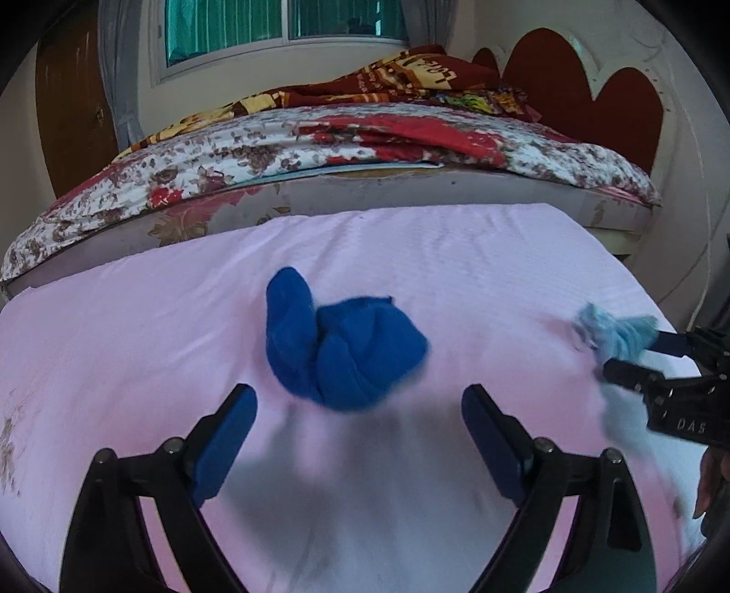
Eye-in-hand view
The surface at <235, 109> sits 80 centimetres from the camera.
From the viewpoint of this photo, the dark wad seen at <340, 344> is 13 centimetres away.
The surface at <586, 378> appears at a camera distance of 15 centimetres.
The range from the camera to the surface at <190, 169> is 30 centimetres.
From the camera's viewpoint, the farther of the surface at <263, 276> and the surface at <297, 228> is the surface at <297, 228>.
